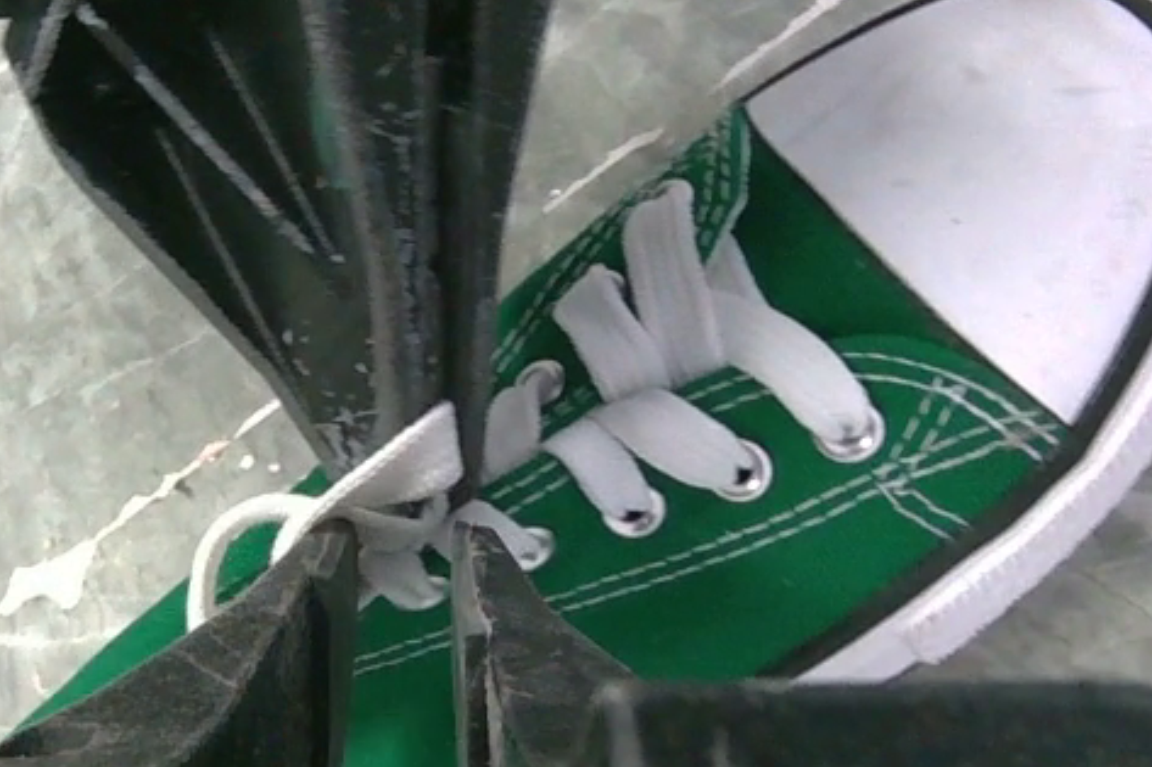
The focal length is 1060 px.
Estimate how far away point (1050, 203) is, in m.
0.144
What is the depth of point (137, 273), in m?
0.298
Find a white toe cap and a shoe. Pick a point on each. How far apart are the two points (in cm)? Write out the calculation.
White toe cap: at (987, 127), depth ≈ 14.9 cm
Shoe: at (858, 354), depth ≈ 15.1 cm
Difference across the image ≈ 3.7 cm
Depth difference = 15.1 − 14.9 = 0.2 cm
Straight-line distance = √(difference across the image² + depth difference²) = √(3.7² + 0.2²) = 3.7 cm
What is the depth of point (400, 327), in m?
0.132
